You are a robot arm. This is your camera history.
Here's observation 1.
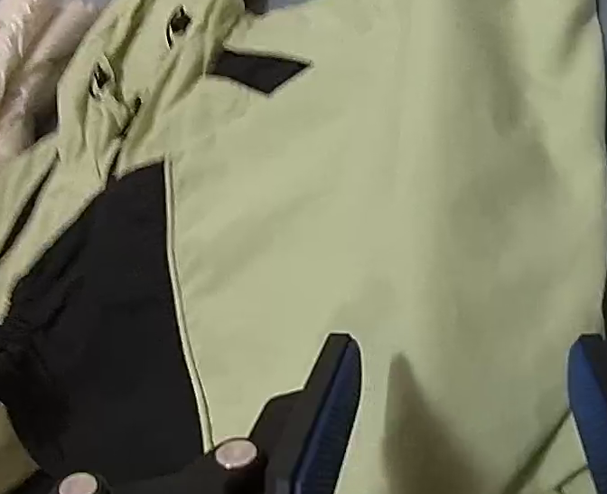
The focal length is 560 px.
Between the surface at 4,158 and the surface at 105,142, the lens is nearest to the surface at 105,142.
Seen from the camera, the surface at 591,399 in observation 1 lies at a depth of ninety-two millimetres.
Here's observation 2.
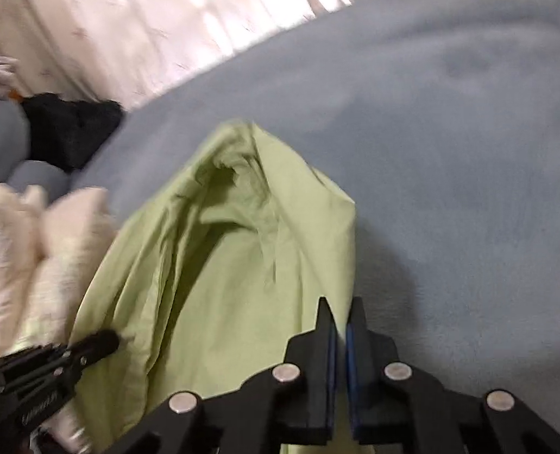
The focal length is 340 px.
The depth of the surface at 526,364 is one hundred thirty-three millimetres.
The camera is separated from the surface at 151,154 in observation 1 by three hundred forty-six millimetres.
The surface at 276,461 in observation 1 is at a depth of eighty-three millimetres.
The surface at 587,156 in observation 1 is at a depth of one hundred fifty-two millimetres.
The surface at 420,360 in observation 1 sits one hundred forty-five millimetres from the camera.
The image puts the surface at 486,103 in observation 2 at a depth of two hundred sixty-two millimetres.
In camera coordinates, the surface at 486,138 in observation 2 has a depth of two hundred thirty-nine millimetres.
